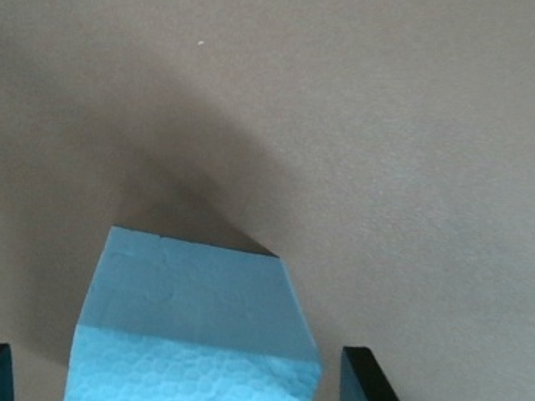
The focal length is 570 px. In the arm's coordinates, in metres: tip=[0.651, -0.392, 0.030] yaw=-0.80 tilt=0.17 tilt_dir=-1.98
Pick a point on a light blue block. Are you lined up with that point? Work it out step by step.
Light blue block: at (196, 371)
Spot straight below the gripper: (176, 378)
Offset right in the picture ≈ 0.005 m
Offset up in the picture ≈ 0.023 m
Picture right, in the arm's axes = (cos(yaw), sin(yaw)) = (cos(-0.80), sin(-0.80)) = (0.697, -0.717)
Picture up, in the arm's axes = (-sin(yaw), cos(yaw)) = (0.717, 0.697)
Move = offset right * picture right + offset up * picture up = 0.005 * (0.697, -0.717) + 0.023 * (0.717, 0.697) = (0.020, 0.012) m
Goal = tip + move = (0.651, -0.392) + (0.020, 0.012) = (0.671, -0.380) m
Distance to move = sqrt(0.020^2 + 0.012^2) = 0.023 m
Lined up (within 0.02 m)? 0.023 >= 0.02, so no
